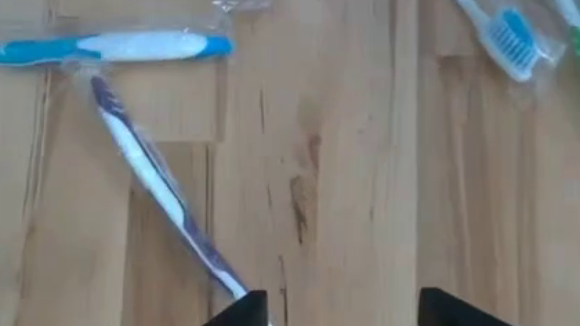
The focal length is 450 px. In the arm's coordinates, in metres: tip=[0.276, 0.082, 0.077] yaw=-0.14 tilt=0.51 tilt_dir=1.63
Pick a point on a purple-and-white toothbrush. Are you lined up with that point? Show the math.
Purple-and-white toothbrush: pixel (191, 239)
Going straight down, the gripper lands at: (354, 297)
Offset right in the picture ≈ -0.072 m
Offset up in the picture ≈ 0.025 m
Picture right, in the arm's axes = (cos(yaw), sin(yaw)) = (cos(-0.14), sin(-0.14)) = (0.990, -0.140)
Picture up, in the arm's axes = (-sin(yaw), cos(yaw)) = (0.140, 0.990)
Move = offset right × picture right + offset up × picture up = -0.072 × (0.990, -0.140) + 0.025 × (0.140, 0.990) = (-0.068, 0.035) m
New position = tip + move = (0.276, 0.082) + (-0.068, 0.035) = (0.208, 0.117) m
Length of the move = √((-0.068)² + 0.035²) = 0.076 m
Lined up (within 0.02 m)? 0.076 ≥ 0.02, so no
